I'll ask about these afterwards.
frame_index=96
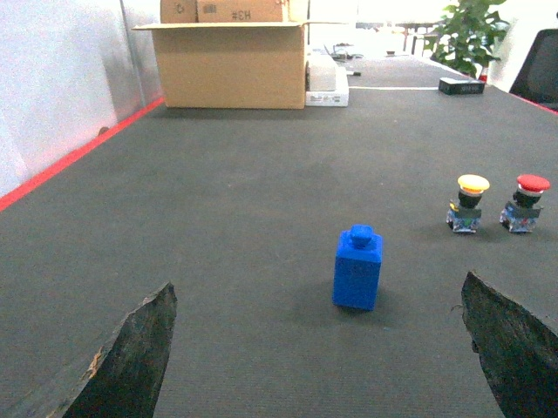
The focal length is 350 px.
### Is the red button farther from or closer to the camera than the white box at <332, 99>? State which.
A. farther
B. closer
B

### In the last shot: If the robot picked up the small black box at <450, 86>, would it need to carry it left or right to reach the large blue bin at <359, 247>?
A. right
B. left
B

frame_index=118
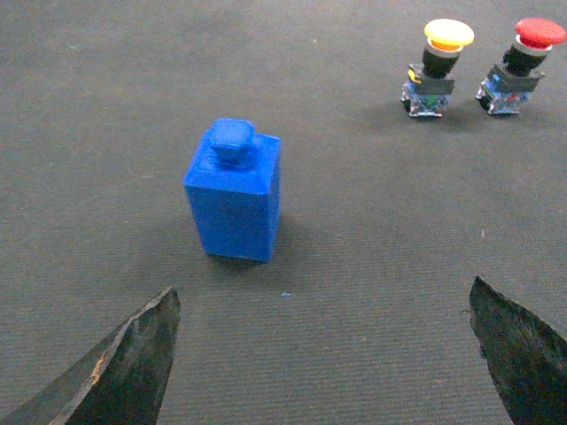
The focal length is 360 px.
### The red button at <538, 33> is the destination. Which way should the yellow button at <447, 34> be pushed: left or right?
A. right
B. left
A

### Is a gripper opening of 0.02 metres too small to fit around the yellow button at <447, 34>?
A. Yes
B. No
A

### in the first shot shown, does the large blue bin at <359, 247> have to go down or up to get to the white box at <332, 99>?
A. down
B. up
B

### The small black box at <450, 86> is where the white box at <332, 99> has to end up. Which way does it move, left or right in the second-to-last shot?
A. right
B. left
A

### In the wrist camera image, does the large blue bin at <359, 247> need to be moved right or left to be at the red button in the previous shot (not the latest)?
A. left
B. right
B

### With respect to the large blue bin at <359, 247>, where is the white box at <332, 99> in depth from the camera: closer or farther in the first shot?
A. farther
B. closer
A

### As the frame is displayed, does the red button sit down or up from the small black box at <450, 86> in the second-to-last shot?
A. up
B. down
B

